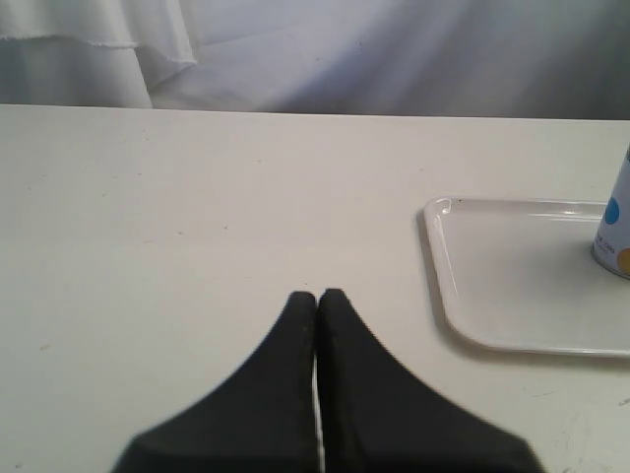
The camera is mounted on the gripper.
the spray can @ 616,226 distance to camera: 38.1cm
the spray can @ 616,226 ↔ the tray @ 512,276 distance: 8.6cm
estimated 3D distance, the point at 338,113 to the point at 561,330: 64.3cm
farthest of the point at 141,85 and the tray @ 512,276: the point at 141,85
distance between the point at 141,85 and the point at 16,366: 64.8cm
